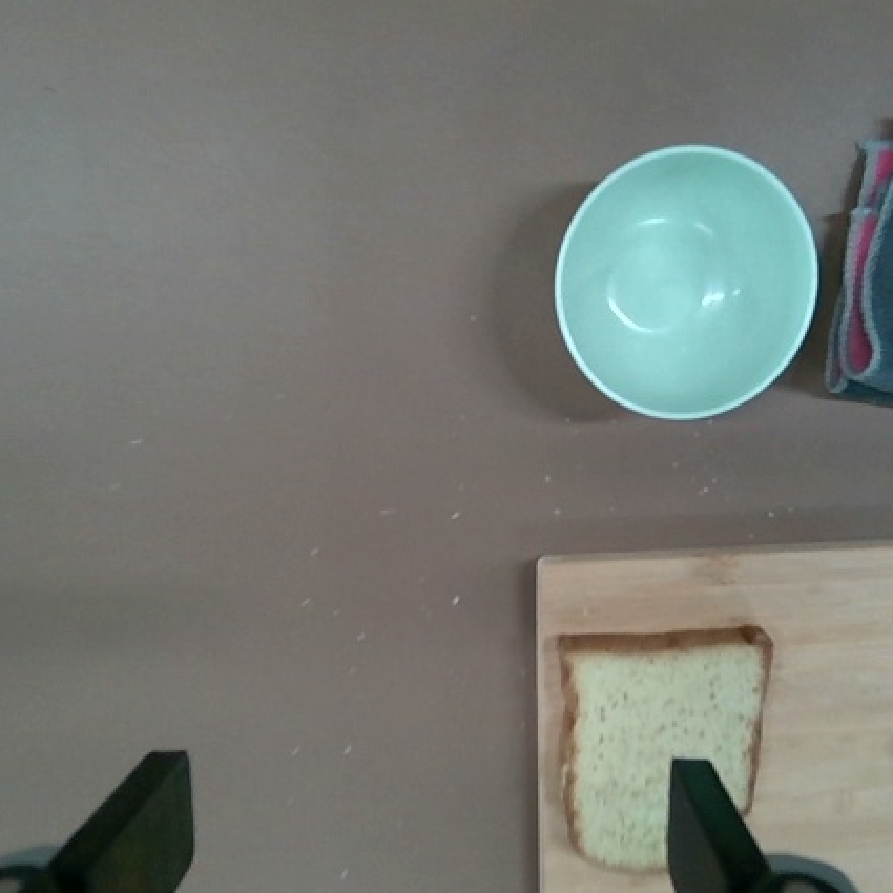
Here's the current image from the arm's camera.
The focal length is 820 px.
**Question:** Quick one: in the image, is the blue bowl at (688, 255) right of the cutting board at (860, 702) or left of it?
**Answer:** left

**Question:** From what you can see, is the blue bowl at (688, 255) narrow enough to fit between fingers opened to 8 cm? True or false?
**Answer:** false

